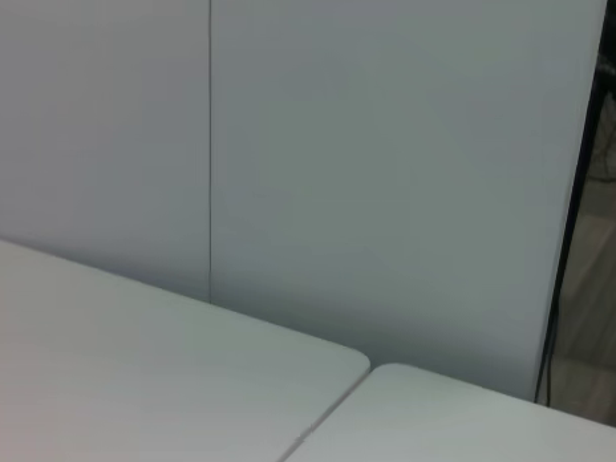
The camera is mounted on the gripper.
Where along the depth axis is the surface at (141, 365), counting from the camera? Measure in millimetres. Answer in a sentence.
From the viewpoint of this photo, the surface at (141, 365) is 809 mm away.
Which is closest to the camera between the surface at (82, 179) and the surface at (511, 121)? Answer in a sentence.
The nearer to the camera, of the surface at (82, 179) and the surface at (511, 121), is the surface at (511, 121).
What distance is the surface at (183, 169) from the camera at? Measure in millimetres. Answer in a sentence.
From the viewpoint of this photo, the surface at (183, 169) is 943 mm away.
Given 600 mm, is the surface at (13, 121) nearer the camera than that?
Nope.
